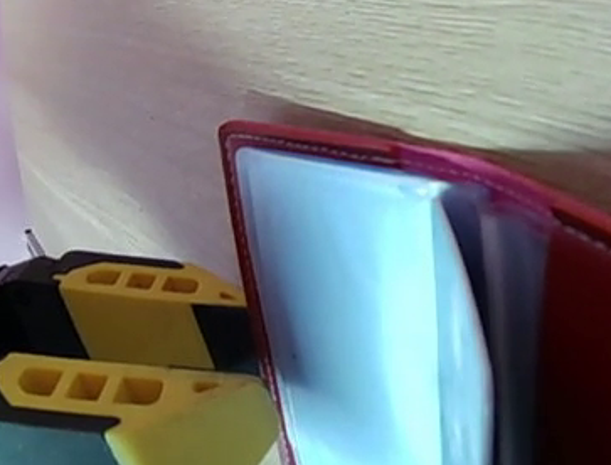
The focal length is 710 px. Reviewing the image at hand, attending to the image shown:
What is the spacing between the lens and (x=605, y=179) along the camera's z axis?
87mm

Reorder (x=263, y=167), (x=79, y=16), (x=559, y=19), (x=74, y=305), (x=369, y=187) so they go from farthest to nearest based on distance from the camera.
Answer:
(x=79, y=16), (x=74, y=305), (x=263, y=167), (x=369, y=187), (x=559, y=19)

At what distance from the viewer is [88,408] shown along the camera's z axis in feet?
0.44

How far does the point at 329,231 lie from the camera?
13.3 centimetres

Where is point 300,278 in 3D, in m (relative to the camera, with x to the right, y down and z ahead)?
(-0.001, 0.009, 0.147)

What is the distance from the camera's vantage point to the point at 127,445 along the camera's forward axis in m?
0.13

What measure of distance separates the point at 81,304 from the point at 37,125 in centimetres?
31.0

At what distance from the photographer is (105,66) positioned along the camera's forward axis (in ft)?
0.90

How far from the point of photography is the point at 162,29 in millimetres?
208

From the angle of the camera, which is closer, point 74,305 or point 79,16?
point 74,305

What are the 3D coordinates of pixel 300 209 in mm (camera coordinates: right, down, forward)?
(-1, -4, 139)

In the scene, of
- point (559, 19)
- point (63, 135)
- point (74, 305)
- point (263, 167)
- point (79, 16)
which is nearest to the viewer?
point (559, 19)

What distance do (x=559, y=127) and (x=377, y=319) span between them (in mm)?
52

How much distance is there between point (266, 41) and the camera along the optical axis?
0.15 m

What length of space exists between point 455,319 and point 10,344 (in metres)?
0.14

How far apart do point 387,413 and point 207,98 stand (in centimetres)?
10.0

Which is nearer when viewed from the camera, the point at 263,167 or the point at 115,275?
the point at 263,167

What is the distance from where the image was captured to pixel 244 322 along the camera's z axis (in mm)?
185

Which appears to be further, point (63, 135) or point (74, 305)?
point (63, 135)

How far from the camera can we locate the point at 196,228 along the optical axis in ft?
0.73

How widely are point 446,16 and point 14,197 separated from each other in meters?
0.67

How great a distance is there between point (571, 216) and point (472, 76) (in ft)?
0.09

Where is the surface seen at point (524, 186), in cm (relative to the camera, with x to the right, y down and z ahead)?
(3.1, -0.7, 9.7)
